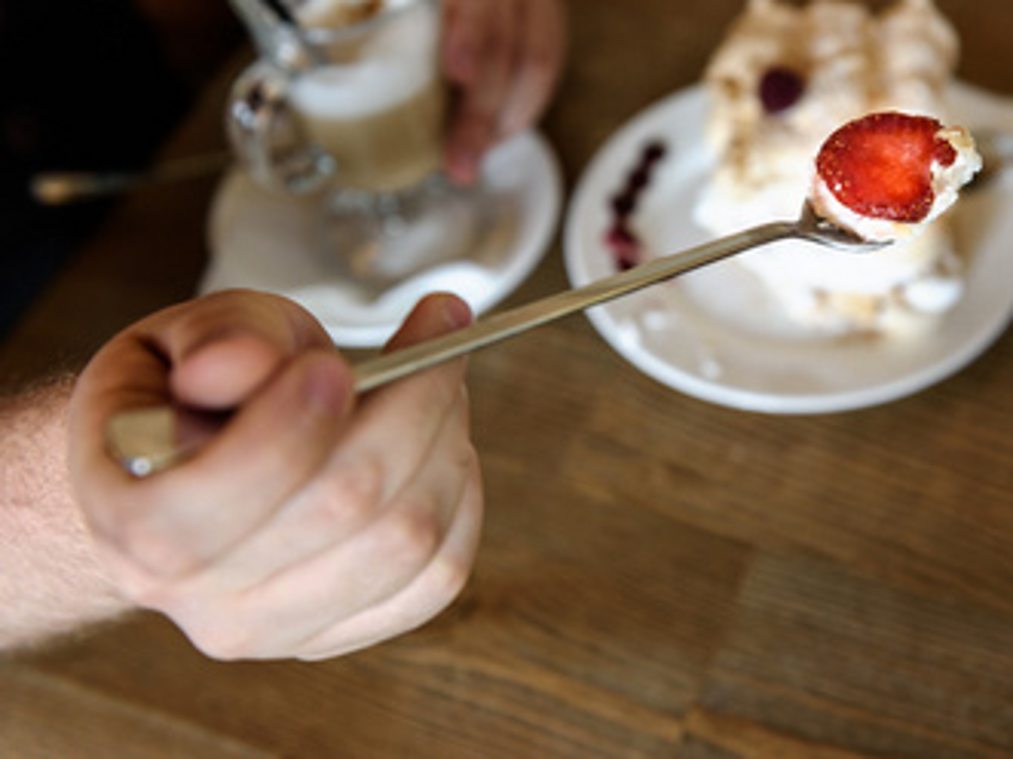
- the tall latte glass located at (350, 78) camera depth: 24.4 inches
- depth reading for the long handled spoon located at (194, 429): 16.1 inches
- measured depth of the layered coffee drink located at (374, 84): 24.7 inches
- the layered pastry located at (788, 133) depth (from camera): 23.9 inches
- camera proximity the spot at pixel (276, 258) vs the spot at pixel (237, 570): The spot at pixel (237, 570)
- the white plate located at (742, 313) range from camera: 24.5 inches
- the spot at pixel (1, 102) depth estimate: 28.5 inches
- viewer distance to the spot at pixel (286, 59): 24.1 inches
